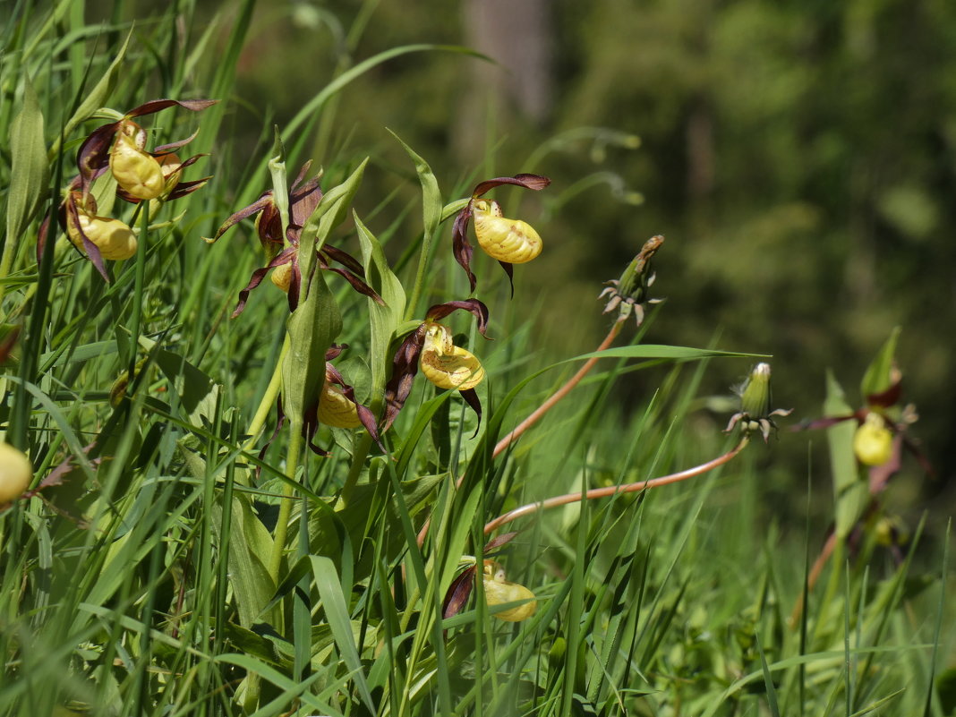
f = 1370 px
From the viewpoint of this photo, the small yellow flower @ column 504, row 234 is 63 centimeters away.
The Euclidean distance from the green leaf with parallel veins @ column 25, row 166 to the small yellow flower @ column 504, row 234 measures 21 centimeters.
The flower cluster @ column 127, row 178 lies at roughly 61 centimeters from the camera.
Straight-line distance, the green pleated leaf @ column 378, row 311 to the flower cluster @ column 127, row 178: 13 centimeters.
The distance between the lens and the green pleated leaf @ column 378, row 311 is 60 centimeters.
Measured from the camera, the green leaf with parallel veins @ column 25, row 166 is 60 centimeters away.
